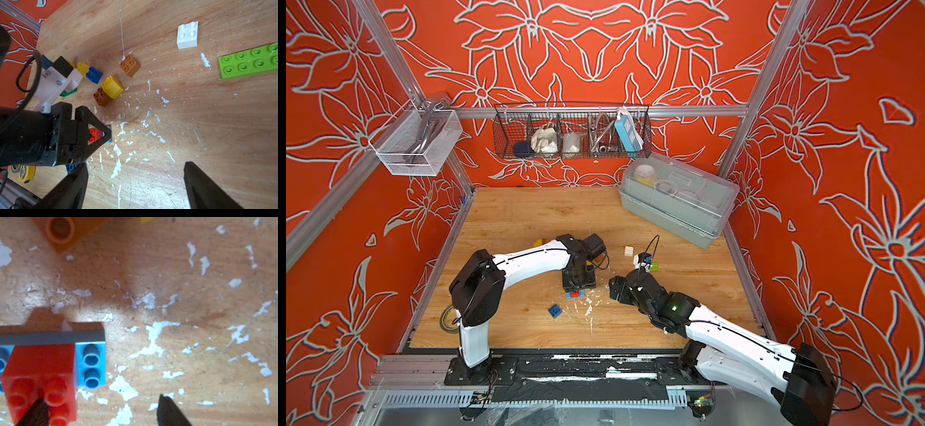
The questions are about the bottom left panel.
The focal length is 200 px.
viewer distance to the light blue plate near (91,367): 107mm.
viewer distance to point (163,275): 103mm.
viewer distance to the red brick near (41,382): 87mm.
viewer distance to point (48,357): 93mm.
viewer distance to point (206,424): 182mm.
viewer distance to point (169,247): 95mm.
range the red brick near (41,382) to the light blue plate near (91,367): 27mm.
